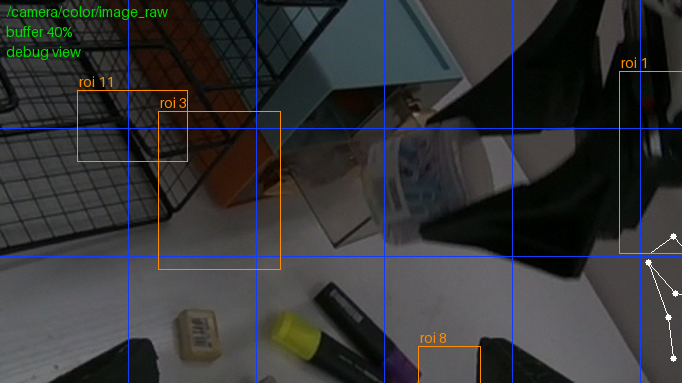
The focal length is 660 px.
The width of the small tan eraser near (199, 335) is 0.03 metres.
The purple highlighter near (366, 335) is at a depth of 0.51 metres.
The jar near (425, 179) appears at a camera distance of 0.33 metres.
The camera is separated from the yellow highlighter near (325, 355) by 0.48 metres.
